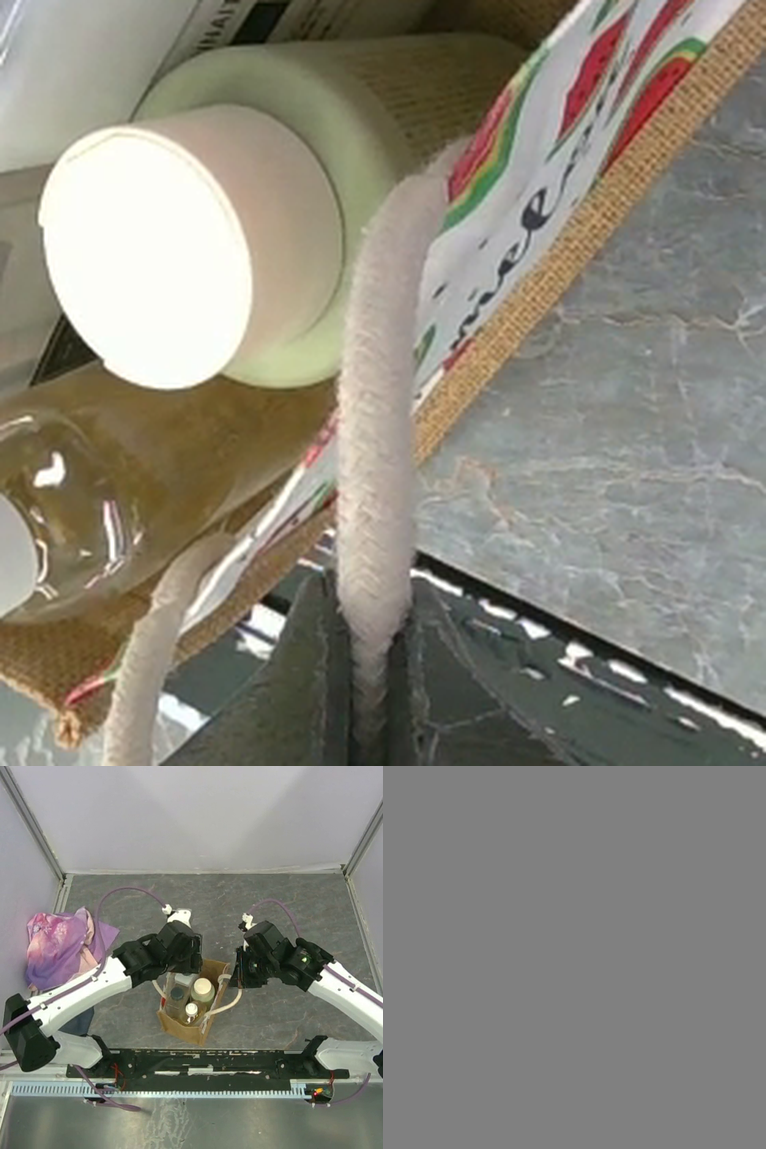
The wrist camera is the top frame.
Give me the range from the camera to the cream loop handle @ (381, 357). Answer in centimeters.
13.5
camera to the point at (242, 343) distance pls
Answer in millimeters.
188
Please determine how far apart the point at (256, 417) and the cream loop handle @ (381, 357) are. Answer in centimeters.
11.8
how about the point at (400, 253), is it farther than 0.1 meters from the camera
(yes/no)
yes
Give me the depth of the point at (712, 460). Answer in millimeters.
318
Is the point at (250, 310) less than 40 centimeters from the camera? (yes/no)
yes
